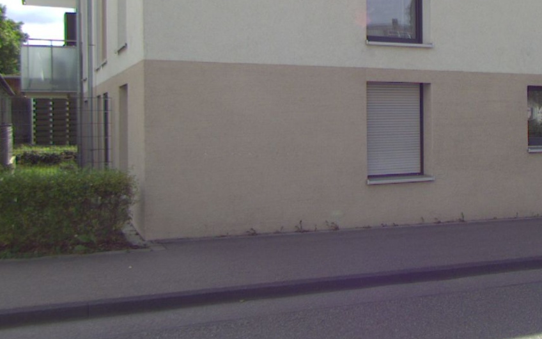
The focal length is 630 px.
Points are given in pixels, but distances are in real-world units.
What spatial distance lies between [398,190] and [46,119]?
20.1 m

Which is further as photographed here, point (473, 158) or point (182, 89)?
point (473, 158)

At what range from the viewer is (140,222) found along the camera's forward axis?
792 centimetres

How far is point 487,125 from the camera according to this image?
31.4 feet

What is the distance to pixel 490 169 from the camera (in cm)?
965

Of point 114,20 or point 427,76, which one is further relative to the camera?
point 114,20

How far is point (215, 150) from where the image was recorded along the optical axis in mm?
8162

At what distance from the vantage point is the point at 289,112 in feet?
27.7

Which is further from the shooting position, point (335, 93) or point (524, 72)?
point (524, 72)

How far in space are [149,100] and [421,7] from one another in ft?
13.6

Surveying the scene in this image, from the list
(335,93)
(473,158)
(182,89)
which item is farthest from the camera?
(473,158)

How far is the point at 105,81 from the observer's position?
1096 cm

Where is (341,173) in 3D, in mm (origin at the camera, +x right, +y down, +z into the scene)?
(992, 49, 8736)

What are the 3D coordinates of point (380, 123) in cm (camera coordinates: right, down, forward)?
(162, -64, 917)

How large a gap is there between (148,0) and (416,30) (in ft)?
12.8

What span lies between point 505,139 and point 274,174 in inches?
155

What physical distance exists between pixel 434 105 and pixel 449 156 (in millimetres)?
797

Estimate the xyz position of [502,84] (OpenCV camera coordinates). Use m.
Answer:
(3.68, -1.29, 9.60)

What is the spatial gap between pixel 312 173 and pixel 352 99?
1165 millimetres

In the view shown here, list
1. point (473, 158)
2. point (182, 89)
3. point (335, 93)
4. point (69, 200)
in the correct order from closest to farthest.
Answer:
1. point (69, 200)
2. point (182, 89)
3. point (335, 93)
4. point (473, 158)

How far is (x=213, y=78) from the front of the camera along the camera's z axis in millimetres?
8061

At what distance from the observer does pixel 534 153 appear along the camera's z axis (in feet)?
32.4

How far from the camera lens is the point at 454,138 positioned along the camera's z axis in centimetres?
935
